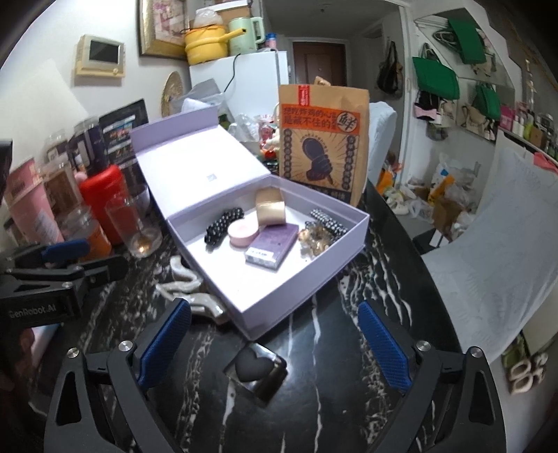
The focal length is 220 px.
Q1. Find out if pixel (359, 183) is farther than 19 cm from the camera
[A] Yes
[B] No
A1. A

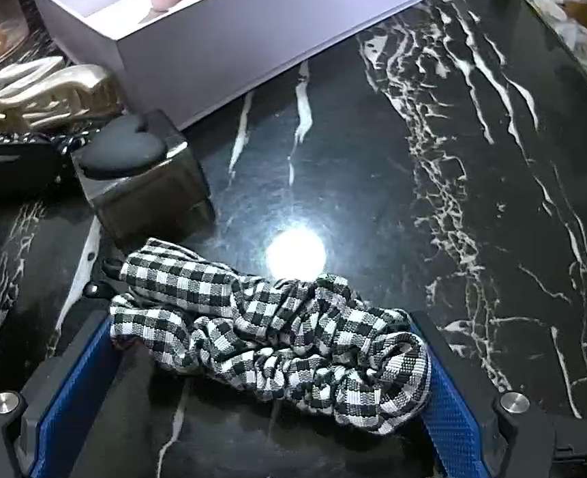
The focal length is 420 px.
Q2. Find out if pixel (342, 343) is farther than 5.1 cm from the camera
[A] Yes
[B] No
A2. A

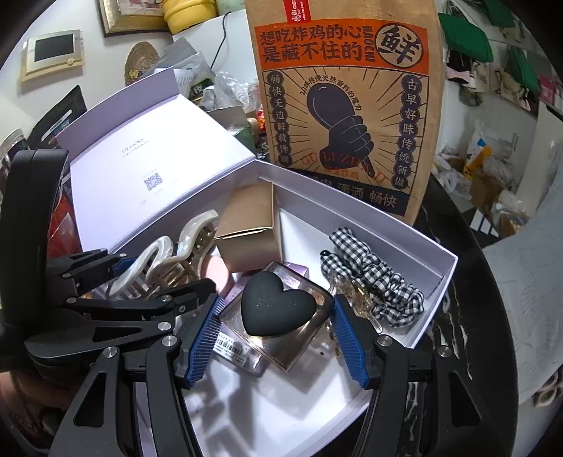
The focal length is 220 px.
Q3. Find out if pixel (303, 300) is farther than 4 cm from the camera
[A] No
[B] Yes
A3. B

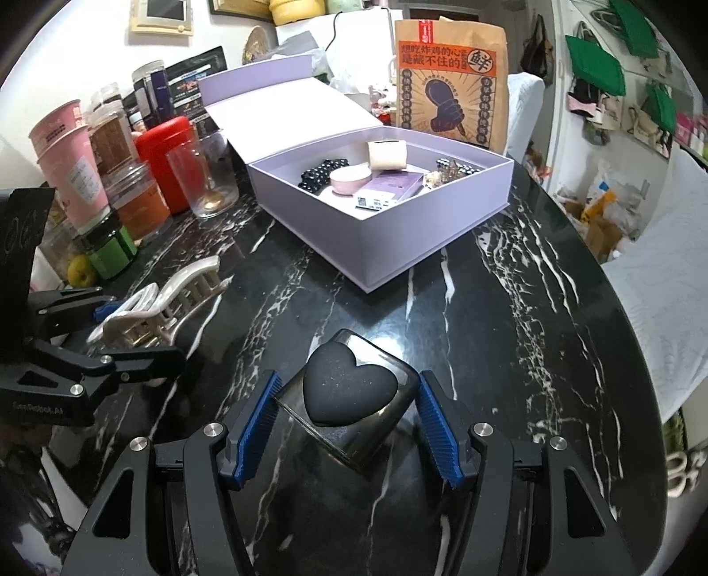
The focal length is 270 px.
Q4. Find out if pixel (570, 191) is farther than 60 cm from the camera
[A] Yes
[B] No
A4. A

